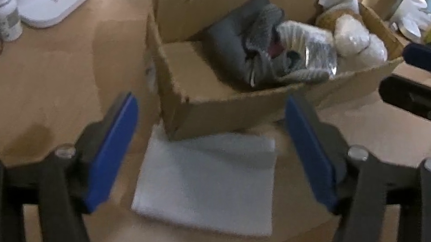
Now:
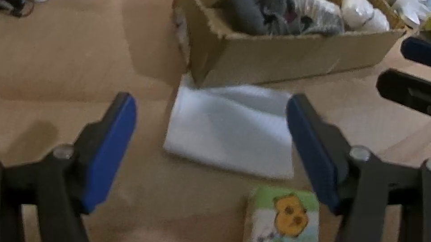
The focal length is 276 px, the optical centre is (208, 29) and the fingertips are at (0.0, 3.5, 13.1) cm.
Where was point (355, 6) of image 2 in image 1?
[350, 33]
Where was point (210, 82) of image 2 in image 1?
[181, 136]
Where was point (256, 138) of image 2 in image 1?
[232, 194]
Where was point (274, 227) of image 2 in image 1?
out of view
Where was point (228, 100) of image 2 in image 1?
[202, 153]
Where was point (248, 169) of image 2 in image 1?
[222, 228]
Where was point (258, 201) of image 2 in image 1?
out of view
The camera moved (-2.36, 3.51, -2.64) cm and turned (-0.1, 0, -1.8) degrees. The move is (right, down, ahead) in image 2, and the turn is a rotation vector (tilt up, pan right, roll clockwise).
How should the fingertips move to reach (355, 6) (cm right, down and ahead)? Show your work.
In image 1: (350, 33)
Lens distortion: too large to triangulate
Estimated depth ≈ 27.9 cm
Right of the camera ≈ 16.7 cm
Down from the camera ≈ -2.7 cm
From the fingertips = (right, down, depth) - fingertips = (16.7, -2.7, 27.9) - (0.0, 3.5, 13.1) = (16.7, -6.2, 14.8) cm
Between the fingers? no
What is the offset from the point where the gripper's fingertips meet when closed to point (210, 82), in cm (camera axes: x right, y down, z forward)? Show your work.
In image 1: (181, 136)
Lens distortion: too large to triangulate
Estimated depth ≈ 21.9 cm
Right of the camera = (x - centre x) * depth / focal length = (210 - 208) * 21.9 / 276 = 0.2 cm
Down from the camera = (y - centre y) * depth / focal length = (82 - 29) * 21.9 / 276 = 4.2 cm
From the fingertips = (right, down, depth) - fingertips = (0.2, 4.2, 21.9) - (0.0, 3.5, 13.1) = (0.2, 0.7, 8.8) cm
Between the fingers? no
